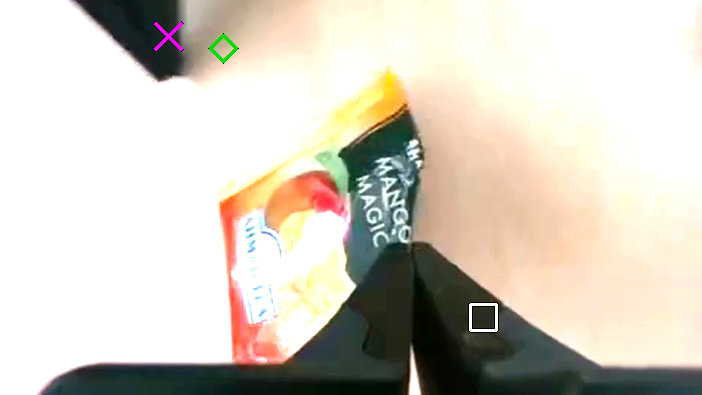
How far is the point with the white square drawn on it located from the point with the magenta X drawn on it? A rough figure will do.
5 inches.
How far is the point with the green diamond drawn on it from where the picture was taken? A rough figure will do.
6 inches.
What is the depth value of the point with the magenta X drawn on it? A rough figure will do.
6 inches.
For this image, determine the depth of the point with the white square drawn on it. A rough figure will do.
3 inches.
